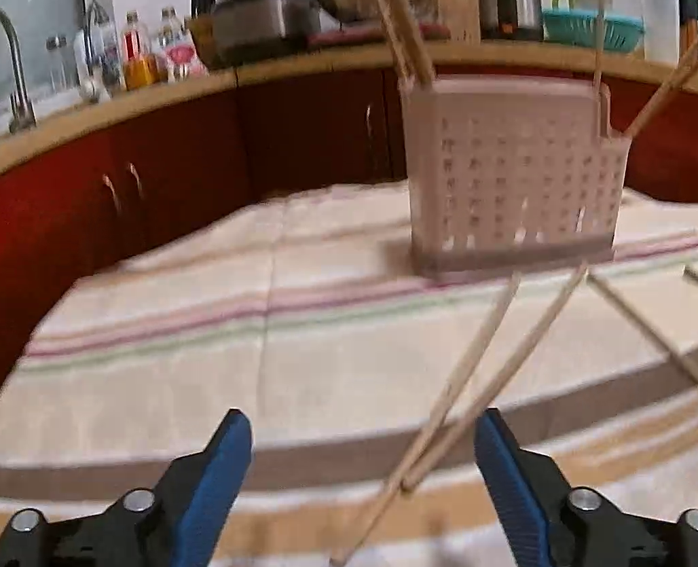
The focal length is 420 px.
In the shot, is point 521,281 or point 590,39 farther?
point 590,39

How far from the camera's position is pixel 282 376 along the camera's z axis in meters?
0.242

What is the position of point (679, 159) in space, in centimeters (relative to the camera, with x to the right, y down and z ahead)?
(61.1, -24.6, 57.7)

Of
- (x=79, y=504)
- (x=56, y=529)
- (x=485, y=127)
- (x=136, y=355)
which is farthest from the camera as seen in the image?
(x=136, y=355)

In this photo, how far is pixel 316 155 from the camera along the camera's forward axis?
0.900 meters

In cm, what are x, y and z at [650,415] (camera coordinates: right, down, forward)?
(16.4, 6.9, 17.6)

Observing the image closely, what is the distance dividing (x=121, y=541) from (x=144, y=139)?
2.491ft

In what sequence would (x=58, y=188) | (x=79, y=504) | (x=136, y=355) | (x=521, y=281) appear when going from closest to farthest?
(x=79, y=504) < (x=136, y=355) < (x=521, y=281) < (x=58, y=188)

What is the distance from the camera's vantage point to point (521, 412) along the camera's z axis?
0.644 ft

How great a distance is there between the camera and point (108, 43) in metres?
0.937

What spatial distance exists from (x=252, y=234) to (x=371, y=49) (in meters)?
0.502

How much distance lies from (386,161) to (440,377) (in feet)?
2.240

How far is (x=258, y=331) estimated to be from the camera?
0.932ft

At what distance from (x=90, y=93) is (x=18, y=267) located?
749 mm

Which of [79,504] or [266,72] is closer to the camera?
[79,504]

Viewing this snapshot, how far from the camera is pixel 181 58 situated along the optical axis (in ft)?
3.212

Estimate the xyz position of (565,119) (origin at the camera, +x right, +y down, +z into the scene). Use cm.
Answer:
(14.8, -11.6, 24.7)

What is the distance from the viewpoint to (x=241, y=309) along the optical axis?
1.015 ft

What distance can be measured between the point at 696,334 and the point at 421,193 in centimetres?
22.7

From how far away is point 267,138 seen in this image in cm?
92.7

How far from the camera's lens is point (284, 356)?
25.8cm

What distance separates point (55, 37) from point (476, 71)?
4.029 feet

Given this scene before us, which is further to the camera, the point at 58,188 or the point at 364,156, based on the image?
the point at 364,156
